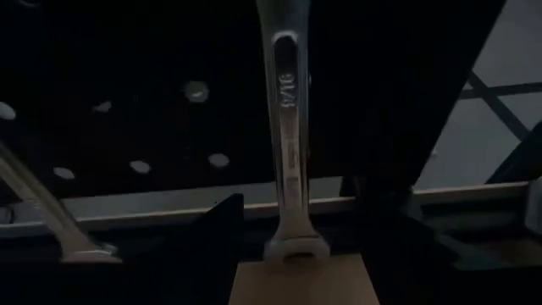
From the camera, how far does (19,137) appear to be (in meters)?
0.099

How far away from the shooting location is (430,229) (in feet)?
0.240

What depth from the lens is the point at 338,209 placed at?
13.3cm

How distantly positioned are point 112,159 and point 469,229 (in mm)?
157

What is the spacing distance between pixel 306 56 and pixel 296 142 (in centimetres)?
2.6

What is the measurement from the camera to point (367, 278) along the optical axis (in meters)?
0.130

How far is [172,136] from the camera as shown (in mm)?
101

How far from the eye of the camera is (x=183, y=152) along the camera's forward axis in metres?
0.106

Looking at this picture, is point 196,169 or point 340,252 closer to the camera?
point 196,169

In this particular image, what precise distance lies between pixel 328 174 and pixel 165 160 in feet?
0.222

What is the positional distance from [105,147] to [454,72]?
4.85 inches

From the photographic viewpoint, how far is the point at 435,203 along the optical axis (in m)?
0.130

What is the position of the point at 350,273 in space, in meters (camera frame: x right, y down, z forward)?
(0.037, 0.057, 0.132)

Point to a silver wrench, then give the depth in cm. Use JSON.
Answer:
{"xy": [288, 152], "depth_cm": 8.7}

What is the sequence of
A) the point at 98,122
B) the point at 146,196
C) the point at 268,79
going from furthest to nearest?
the point at 146,196 → the point at 98,122 → the point at 268,79

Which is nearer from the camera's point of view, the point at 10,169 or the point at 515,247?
the point at 10,169

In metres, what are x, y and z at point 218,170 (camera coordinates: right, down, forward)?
(-0.022, 0.007, 0.115)

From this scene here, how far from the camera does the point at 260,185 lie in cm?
12.3
